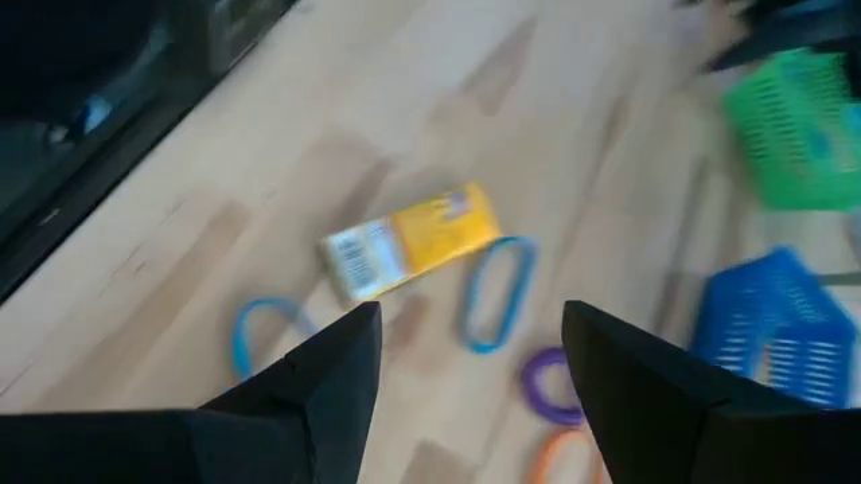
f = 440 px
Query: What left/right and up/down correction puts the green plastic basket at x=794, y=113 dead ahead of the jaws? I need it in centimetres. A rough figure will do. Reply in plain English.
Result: Go 30 centimeters to the right and 3 centimeters up.
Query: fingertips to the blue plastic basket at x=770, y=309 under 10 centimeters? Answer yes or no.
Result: no
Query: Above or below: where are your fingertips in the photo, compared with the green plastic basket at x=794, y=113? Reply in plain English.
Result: In the photo, the fingertips are below the green plastic basket at x=794, y=113.
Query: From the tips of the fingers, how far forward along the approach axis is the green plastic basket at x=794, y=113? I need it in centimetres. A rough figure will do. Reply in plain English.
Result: 30 centimeters in the pointing direction.
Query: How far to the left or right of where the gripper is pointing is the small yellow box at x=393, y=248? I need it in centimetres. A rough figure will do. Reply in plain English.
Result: Looks like 3 centimeters to the left.
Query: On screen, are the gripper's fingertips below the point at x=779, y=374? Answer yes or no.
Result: No.
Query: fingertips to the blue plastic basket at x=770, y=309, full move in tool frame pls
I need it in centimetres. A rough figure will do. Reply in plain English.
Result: The hand-frame displacement from the fingertips to the blue plastic basket at x=770, y=309 is 21 centimeters to the right, 9 centimeters down and 16 centimeters forward.
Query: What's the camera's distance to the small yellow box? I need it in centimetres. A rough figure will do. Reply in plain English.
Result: It's 22 centimeters away.
